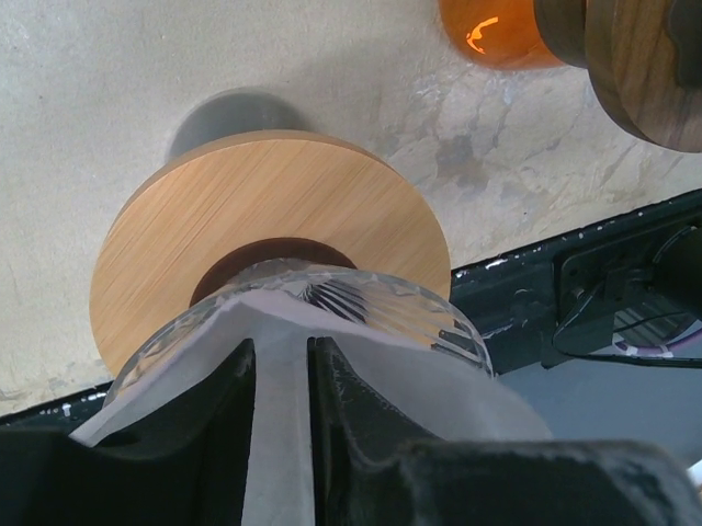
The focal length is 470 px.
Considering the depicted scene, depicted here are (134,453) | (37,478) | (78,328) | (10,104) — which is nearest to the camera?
(37,478)

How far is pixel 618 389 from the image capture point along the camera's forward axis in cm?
45.7

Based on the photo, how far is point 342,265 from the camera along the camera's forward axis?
15.2 centimetres

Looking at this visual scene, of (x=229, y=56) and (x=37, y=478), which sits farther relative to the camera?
(x=229, y=56)

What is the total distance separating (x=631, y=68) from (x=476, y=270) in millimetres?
215

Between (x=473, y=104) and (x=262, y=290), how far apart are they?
21.4cm

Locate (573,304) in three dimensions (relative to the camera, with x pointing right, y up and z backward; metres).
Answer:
(0.173, -0.032, -0.382)

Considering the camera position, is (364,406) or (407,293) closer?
(364,406)

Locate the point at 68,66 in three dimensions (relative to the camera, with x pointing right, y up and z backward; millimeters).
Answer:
(-141, 98, -223)

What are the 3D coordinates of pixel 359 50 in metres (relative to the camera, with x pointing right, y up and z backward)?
(0.004, 0.115, -0.257)

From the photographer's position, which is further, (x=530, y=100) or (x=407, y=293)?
(x=530, y=100)

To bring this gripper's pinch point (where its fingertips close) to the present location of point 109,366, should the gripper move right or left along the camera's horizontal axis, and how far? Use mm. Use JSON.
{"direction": "left", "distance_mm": 60}

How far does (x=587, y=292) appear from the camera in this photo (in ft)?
1.25

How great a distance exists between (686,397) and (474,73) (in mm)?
413

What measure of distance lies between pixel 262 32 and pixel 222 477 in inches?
8.80

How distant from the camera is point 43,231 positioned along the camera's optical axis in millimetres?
258

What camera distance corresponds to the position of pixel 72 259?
27.1cm

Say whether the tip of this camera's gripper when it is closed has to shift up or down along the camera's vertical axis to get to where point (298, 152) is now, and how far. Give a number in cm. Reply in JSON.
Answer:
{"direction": "up", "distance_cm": 5.7}

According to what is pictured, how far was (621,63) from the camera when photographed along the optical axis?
144mm

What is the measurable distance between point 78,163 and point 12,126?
0.114 feet

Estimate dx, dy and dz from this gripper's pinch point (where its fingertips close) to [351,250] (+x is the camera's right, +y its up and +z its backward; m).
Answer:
(0.019, 0.030, -0.003)

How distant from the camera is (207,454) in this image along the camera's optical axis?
0.236 feet

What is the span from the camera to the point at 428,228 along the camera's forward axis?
6.07 inches

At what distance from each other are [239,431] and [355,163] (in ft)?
0.26

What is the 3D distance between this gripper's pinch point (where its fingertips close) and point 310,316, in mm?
20

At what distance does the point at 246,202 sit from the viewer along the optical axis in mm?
133

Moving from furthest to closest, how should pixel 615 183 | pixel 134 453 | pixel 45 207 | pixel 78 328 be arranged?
pixel 615 183
pixel 78 328
pixel 45 207
pixel 134 453
